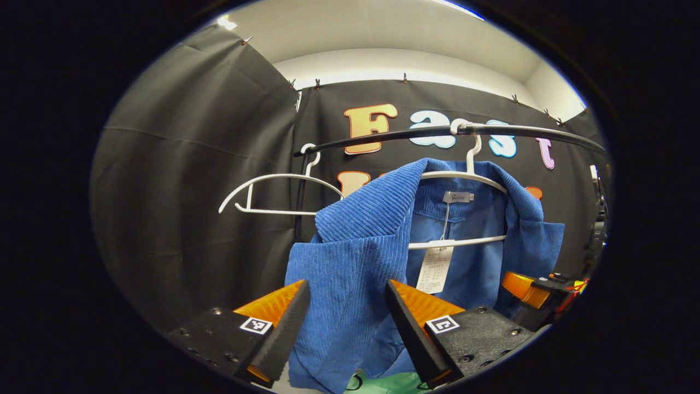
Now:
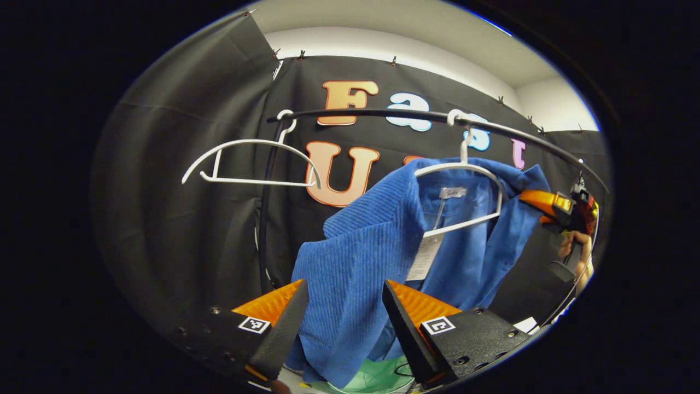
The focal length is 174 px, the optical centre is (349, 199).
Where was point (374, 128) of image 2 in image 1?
[400, 151]
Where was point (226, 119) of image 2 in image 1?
[258, 154]
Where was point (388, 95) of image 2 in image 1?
[407, 115]
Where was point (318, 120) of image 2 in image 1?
[345, 150]
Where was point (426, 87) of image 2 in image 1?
[442, 100]
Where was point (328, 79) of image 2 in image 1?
[347, 106]
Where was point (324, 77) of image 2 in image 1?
[344, 105]
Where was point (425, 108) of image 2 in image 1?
[445, 123]
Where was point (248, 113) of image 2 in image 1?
[279, 147]
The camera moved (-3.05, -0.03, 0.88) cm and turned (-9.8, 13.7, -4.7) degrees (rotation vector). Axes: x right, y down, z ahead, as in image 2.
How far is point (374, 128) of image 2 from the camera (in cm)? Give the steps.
Same point in image 1: (400, 151)
Lens distortion: too large to triangulate
Estimated depth ≈ 70.3 cm
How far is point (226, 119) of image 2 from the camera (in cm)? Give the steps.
Same point in image 1: (258, 154)
Lens distortion: too large to triangulate
Estimated depth ≈ 51.1 cm
